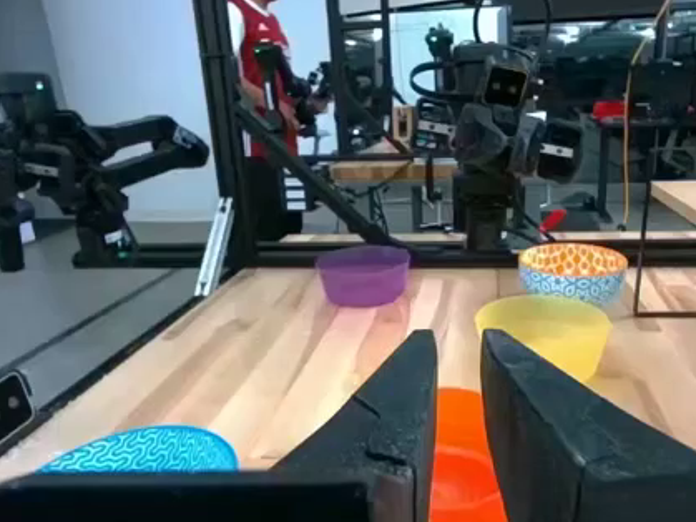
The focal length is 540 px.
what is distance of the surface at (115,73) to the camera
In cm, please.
404.1 centimetres
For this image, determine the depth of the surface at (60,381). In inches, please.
21.7 inches
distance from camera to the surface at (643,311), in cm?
55.1 centimetres
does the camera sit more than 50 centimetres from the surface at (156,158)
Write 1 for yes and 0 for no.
1
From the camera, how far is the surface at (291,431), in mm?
423 millimetres
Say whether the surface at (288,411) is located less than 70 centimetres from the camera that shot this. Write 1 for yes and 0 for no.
1
